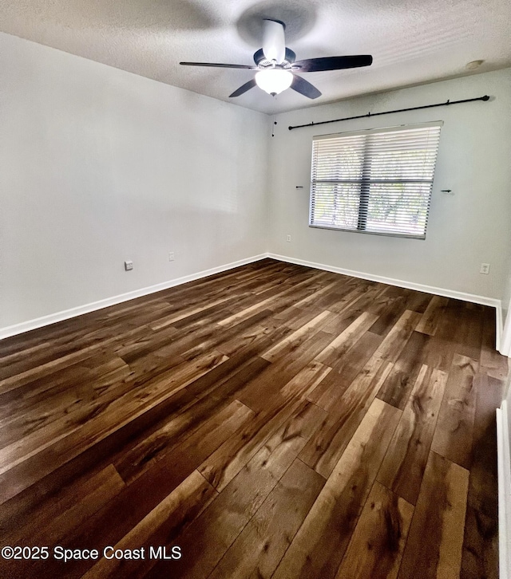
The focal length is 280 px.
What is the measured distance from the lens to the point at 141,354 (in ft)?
7.41

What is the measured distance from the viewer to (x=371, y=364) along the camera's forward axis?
7.00ft

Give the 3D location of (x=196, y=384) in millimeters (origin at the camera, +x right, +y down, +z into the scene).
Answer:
(-397, 641, 1913)

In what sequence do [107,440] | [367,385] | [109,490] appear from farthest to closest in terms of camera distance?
[367,385] > [107,440] > [109,490]

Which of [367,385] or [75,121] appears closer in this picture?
[367,385]

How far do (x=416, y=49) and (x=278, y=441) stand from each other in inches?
126

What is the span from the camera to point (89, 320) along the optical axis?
2.85 m

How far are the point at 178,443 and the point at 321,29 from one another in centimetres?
294

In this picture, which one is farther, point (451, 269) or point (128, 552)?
point (451, 269)

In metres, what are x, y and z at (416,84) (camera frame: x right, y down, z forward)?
(1.81, -2.32, 3.19)

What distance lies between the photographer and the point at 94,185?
2854 millimetres

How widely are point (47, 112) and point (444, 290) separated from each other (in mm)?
4534

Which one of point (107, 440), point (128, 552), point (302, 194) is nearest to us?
point (128, 552)

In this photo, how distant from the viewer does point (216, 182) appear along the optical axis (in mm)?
4020

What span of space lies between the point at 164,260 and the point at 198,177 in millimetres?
1198

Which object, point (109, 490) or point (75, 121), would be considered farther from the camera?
point (75, 121)

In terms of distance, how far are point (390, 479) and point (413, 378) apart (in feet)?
2.92

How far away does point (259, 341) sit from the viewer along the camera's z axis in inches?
96.0

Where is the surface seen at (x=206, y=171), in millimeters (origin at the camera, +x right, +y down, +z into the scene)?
(-668, -1614, 3846)

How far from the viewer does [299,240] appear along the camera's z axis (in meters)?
4.73

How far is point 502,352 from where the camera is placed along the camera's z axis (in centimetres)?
225

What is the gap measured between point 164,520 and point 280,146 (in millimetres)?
4824

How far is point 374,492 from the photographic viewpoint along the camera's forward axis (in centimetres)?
123
